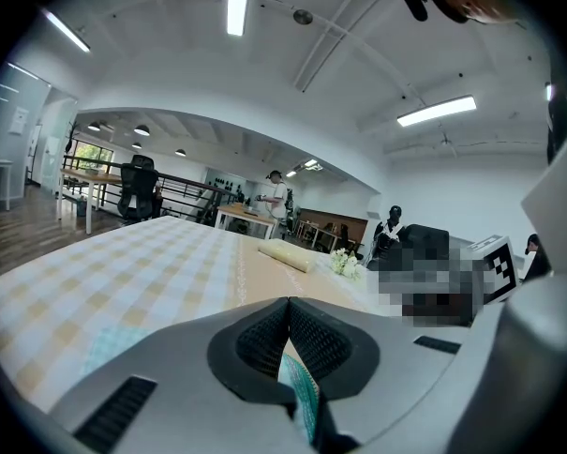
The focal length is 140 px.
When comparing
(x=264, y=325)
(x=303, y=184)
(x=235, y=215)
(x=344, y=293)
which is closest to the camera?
(x=264, y=325)

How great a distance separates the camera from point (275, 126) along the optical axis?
235.6cm

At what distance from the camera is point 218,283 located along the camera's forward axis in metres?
0.283

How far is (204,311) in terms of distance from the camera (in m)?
0.193

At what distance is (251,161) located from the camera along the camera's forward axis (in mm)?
4854

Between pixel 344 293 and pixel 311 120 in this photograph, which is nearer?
pixel 344 293

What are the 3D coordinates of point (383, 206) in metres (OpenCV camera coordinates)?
(2.603, -0.536, 3.212)

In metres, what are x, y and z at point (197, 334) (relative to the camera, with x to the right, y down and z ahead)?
(-0.041, 0.050, 0.051)

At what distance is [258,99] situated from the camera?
7.073 feet

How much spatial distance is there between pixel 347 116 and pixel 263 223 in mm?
3144

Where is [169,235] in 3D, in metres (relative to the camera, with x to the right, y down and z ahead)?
(-0.400, 0.030, 0.419)

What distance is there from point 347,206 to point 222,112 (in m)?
4.158

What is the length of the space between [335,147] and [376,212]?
6.404 ft

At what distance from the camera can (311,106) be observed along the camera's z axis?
7.950ft

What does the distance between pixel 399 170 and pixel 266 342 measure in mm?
4449

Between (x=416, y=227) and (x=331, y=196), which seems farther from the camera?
(x=331, y=196)

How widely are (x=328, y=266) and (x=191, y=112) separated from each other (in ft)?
10.517

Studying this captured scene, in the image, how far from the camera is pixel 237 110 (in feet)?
6.935

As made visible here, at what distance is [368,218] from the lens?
3.600m

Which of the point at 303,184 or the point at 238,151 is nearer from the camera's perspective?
the point at 238,151

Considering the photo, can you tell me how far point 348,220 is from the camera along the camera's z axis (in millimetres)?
4209

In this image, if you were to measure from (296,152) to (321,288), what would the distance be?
9.634 feet

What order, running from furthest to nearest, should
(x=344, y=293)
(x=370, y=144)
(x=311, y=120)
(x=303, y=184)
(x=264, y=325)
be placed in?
(x=303, y=184)
(x=370, y=144)
(x=311, y=120)
(x=344, y=293)
(x=264, y=325)
